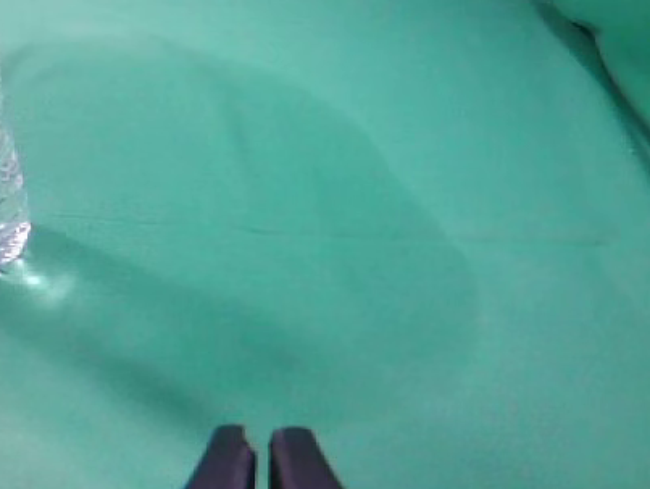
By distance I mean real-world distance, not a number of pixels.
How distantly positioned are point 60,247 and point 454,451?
20.0 centimetres

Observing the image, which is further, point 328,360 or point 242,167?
point 242,167

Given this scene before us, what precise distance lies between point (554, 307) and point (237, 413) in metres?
0.138

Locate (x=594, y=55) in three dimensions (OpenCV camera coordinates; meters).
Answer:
(0.169, -0.119, 0.519)

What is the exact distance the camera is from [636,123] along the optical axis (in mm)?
450

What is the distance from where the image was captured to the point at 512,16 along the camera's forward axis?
56.8 centimetres

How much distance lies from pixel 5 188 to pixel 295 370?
0.145 metres

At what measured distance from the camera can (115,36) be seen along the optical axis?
556mm

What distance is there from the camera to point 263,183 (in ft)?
1.328

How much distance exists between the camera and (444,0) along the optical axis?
1.947 feet

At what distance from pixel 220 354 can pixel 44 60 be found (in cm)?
31.2

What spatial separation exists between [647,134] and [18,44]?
0.409 metres

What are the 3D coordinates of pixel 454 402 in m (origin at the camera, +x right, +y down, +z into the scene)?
(0.046, 0.057, 0.291)

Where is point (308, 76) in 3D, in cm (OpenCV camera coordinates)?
(-1.0, -10.6, 50.0)

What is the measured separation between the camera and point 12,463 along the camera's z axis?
0.266 m

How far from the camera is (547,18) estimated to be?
56.5 cm

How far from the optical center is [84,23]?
57.5 cm

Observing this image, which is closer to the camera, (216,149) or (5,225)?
(5,225)

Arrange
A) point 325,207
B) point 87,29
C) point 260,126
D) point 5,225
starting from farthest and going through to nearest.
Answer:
point 87,29, point 260,126, point 325,207, point 5,225

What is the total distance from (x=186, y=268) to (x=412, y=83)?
0.213 meters

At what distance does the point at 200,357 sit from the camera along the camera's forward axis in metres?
0.307

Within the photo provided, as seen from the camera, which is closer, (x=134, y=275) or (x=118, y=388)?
(x=118, y=388)

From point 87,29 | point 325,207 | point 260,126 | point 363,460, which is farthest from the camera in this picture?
point 87,29
